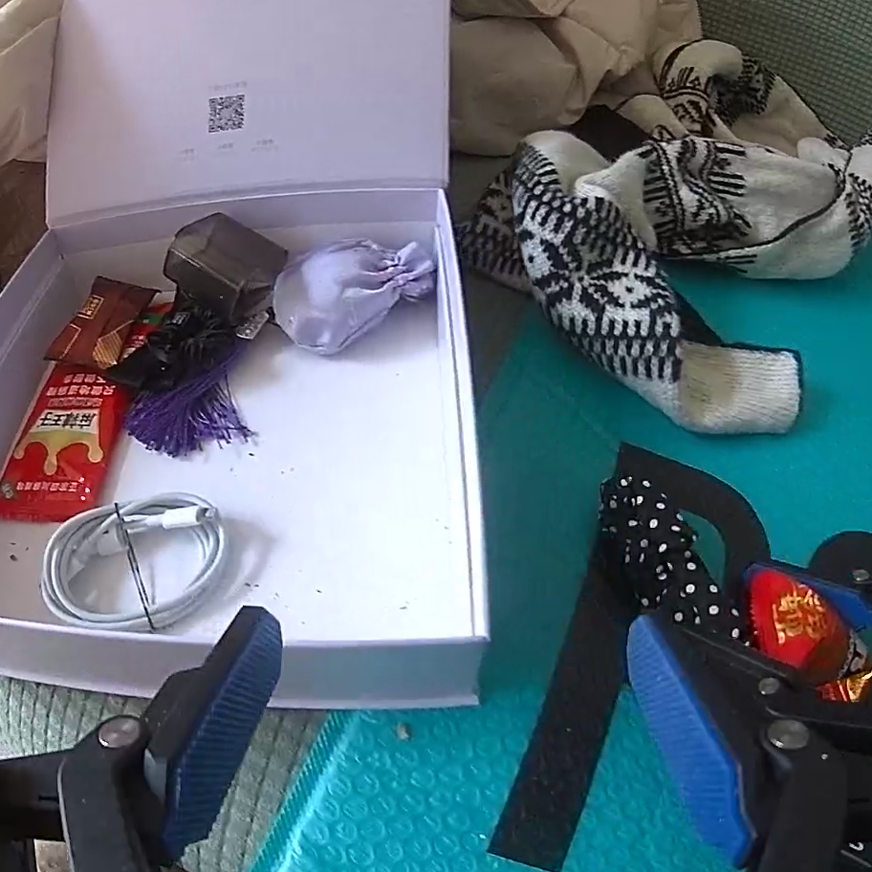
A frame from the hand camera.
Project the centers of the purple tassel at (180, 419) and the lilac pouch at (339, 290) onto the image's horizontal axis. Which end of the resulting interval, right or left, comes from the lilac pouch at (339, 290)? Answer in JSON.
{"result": "right"}
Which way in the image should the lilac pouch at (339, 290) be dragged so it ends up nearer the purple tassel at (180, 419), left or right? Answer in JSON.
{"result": "left"}
